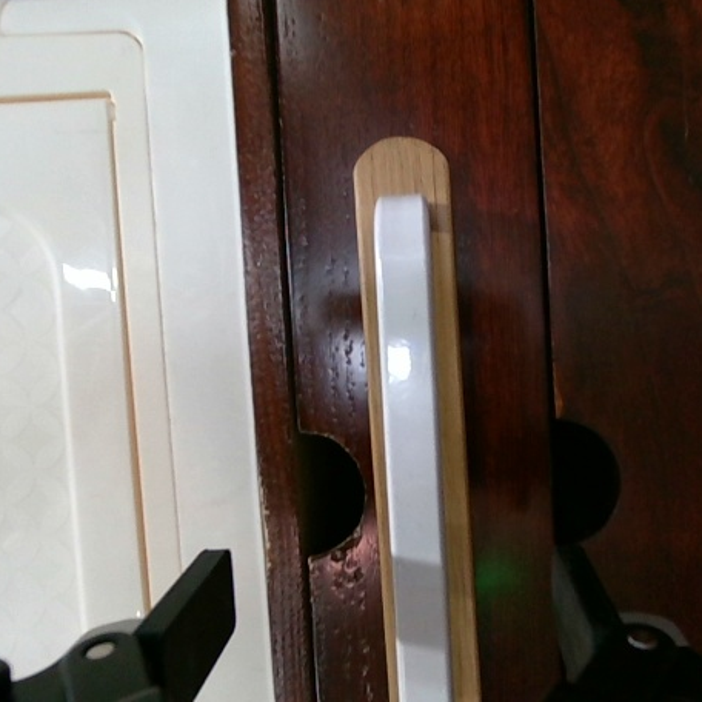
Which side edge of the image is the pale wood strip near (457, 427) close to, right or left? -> Right.
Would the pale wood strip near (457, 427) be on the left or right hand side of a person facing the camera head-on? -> Left.
